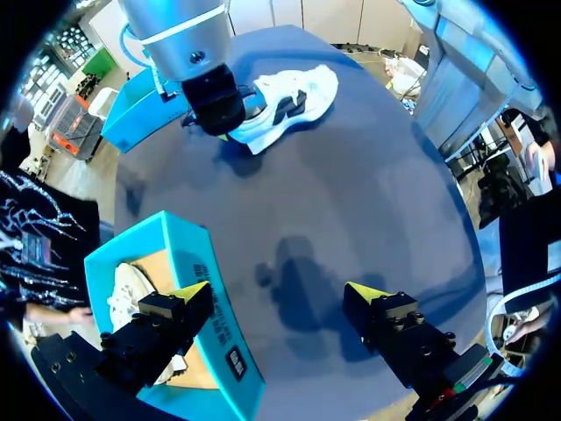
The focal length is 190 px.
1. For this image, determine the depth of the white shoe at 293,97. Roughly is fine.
~13 inches.
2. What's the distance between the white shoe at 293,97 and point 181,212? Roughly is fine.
~14 inches.
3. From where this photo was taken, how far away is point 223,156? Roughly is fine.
~16 inches.
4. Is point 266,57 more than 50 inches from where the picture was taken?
No.
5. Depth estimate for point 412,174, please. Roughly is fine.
~14 inches.
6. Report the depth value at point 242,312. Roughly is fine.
~12 inches.
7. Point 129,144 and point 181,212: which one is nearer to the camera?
Point 181,212.
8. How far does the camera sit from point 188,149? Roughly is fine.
~17 inches.
